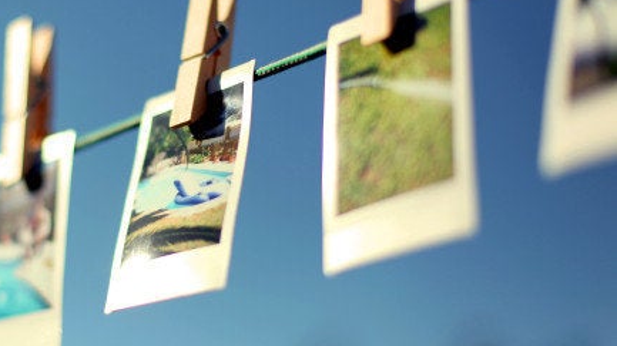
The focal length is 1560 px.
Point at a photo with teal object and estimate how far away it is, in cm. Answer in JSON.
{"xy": [185, 181], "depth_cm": 60.0}
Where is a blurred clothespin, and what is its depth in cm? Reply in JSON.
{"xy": [26, 94], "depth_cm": 67.9}
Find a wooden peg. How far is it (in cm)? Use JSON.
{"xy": [16, 91], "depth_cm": 68.3}
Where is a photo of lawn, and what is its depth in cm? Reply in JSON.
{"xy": [395, 114], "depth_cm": 52.5}
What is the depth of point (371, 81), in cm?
53.9
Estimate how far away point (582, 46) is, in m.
0.469
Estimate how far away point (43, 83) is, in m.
0.690
